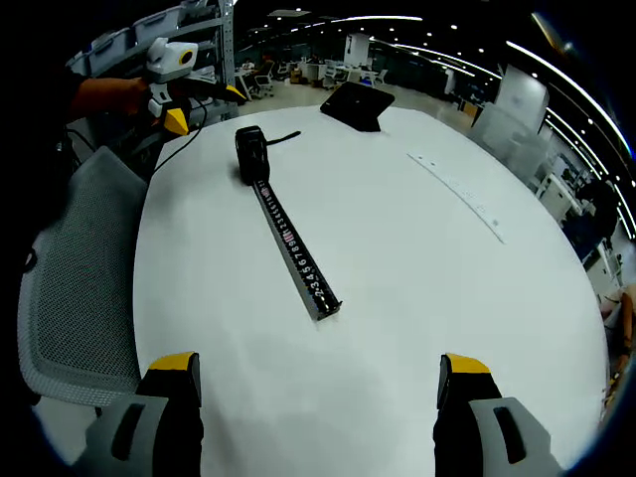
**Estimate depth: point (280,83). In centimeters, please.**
Approx. 404.6 cm

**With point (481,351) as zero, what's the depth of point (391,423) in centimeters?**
Approx. -3.9 cm

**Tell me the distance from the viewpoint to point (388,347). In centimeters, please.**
Approx. 19.0 cm

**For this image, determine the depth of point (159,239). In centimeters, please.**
Approx. 24.7 cm

